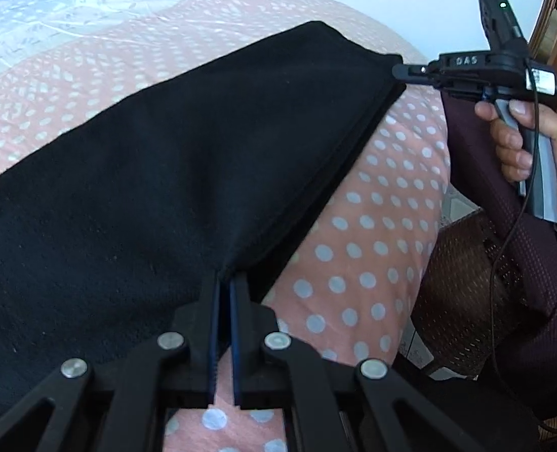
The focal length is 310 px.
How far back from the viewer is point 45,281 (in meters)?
0.107

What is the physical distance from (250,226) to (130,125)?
0.310ft

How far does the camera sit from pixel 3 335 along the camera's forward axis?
8.9cm

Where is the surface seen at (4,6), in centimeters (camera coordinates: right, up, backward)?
(-73.2, 61.1, -42.9)

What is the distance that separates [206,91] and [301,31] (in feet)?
0.557

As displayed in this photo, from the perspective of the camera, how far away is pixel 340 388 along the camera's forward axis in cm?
6.9

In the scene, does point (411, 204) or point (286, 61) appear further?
point (286, 61)

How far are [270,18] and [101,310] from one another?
42.4 centimetres

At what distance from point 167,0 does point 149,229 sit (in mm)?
515

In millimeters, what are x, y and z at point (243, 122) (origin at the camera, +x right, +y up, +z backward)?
(-22, 67, -193)

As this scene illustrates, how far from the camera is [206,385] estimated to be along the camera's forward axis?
0.066 meters

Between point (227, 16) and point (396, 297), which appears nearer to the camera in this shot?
point (396, 297)

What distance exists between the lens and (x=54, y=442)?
36 mm

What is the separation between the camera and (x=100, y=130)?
0.154m

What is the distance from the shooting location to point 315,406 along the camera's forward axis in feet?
0.190

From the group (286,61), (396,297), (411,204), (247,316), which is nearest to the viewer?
(247,316)

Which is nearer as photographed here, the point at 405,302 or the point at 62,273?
the point at 62,273

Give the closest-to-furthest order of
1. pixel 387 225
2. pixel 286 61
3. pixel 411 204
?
pixel 387 225
pixel 411 204
pixel 286 61

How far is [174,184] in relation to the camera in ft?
0.495

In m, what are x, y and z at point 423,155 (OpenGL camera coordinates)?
(0.137, 0.062, -0.261)

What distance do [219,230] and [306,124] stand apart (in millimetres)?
107

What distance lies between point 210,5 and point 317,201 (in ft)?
1.399

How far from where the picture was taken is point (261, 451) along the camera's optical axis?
0.105m
